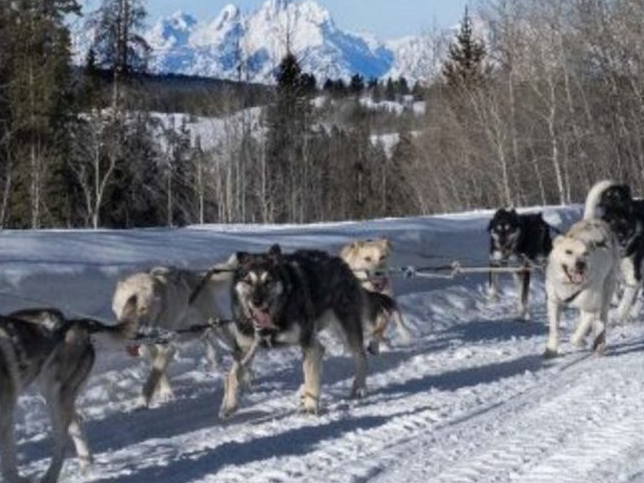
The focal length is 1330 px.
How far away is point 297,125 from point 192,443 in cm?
4778

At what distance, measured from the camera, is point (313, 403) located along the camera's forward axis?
7129 millimetres

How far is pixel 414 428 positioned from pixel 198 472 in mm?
1282

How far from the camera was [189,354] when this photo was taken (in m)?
9.05

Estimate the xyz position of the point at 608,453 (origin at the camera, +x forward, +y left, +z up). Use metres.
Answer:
(5.81, -1.24, -0.92)

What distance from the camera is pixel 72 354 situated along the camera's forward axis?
6.03 metres

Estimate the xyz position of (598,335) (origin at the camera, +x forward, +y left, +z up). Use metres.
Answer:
(9.07, -1.87, -0.64)

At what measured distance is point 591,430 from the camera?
636cm

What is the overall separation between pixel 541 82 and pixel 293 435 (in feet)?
115

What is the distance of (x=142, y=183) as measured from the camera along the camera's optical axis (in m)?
44.7

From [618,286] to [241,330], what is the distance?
495 centimetres

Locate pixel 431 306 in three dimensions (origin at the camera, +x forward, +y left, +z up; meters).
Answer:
(11.48, -0.94, -0.56)

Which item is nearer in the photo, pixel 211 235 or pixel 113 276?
pixel 113 276

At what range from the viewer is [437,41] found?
52371mm

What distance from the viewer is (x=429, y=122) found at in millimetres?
49358

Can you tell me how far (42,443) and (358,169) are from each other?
182ft

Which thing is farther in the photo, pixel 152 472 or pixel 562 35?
pixel 562 35

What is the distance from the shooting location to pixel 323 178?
58.0 meters

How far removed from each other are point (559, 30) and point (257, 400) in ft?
109

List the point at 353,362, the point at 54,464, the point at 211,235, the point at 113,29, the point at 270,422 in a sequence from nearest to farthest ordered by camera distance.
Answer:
the point at 54,464 → the point at 270,422 → the point at 353,362 → the point at 211,235 → the point at 113,29

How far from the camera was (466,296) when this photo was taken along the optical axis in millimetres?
12109

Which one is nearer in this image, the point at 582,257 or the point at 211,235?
the point at 582,257

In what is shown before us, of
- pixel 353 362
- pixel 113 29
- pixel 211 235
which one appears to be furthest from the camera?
pixel 113 29
